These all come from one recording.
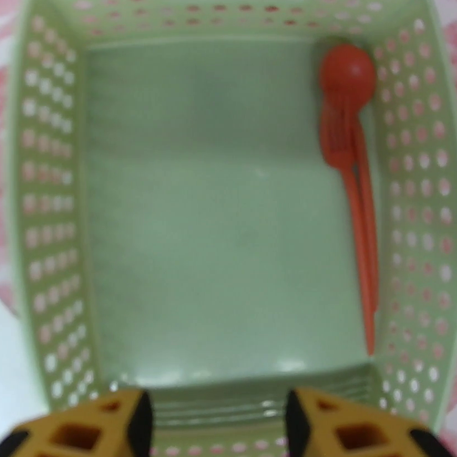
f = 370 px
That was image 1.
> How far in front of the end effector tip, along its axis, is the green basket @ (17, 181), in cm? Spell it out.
Eight centimetres
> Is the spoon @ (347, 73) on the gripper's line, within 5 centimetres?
Nope
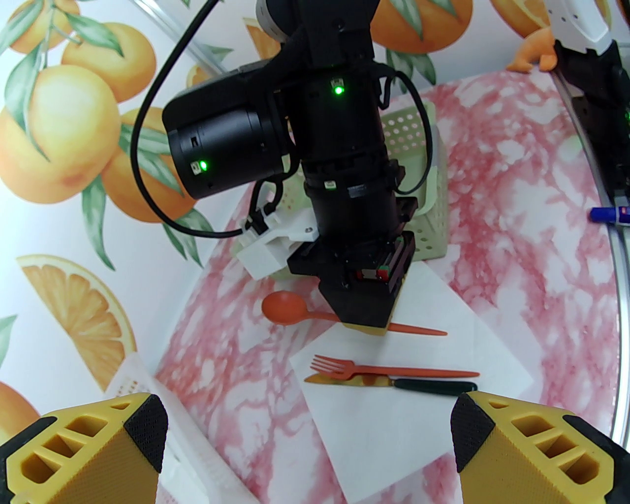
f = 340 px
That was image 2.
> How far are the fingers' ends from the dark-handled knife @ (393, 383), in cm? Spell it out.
Twenty-three centimetres
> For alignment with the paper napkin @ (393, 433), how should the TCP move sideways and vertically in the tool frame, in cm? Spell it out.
Nine centimetres to the right, nineteen centimetres down
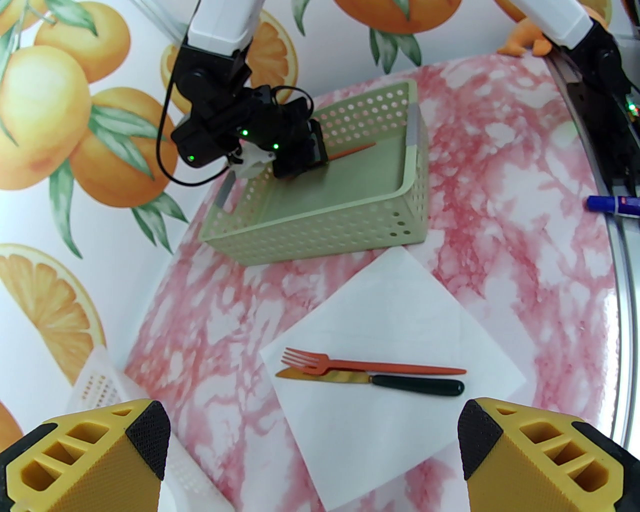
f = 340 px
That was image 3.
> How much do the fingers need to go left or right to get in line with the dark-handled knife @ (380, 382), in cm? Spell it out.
Seven centimetres to the right
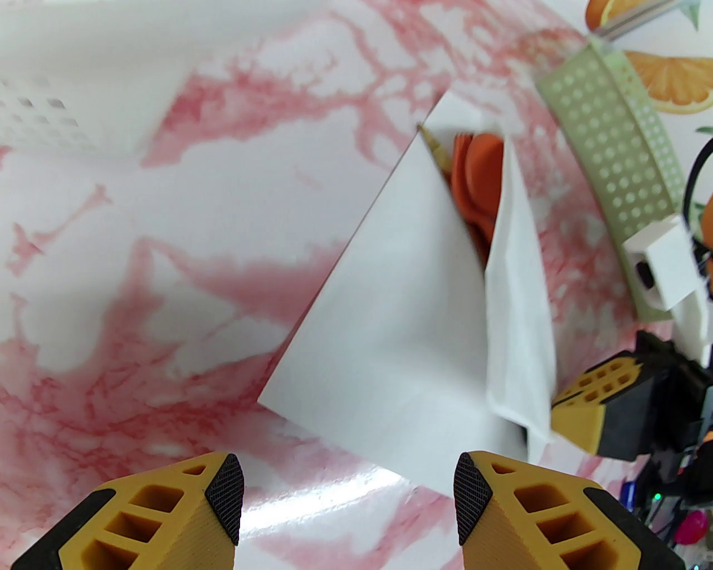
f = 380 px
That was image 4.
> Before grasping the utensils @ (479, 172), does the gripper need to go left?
Nope
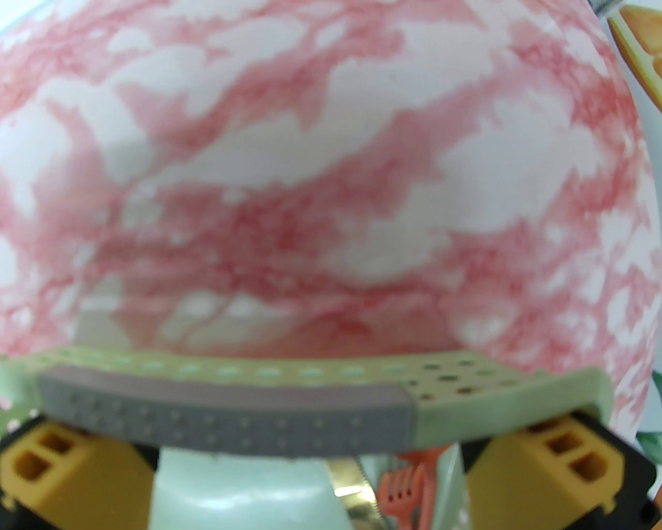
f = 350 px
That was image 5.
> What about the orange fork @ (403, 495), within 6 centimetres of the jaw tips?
Nope
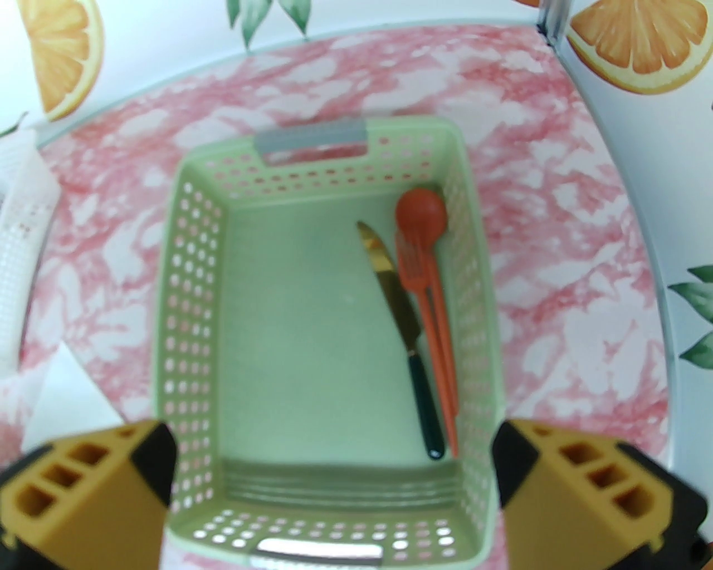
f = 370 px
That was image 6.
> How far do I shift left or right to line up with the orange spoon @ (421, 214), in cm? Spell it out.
Six centimetres to the right
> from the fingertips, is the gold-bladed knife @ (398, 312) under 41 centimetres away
Yep
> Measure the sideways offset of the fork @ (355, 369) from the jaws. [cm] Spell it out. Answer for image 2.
Six centimetres to the right
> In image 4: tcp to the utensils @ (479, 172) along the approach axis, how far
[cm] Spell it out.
Thirteen centimetres
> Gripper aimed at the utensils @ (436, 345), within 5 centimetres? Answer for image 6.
Nope
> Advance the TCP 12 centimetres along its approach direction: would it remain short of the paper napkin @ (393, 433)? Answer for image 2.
Nope
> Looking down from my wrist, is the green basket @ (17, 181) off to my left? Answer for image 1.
Yep
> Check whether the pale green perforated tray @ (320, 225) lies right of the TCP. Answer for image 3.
Yep
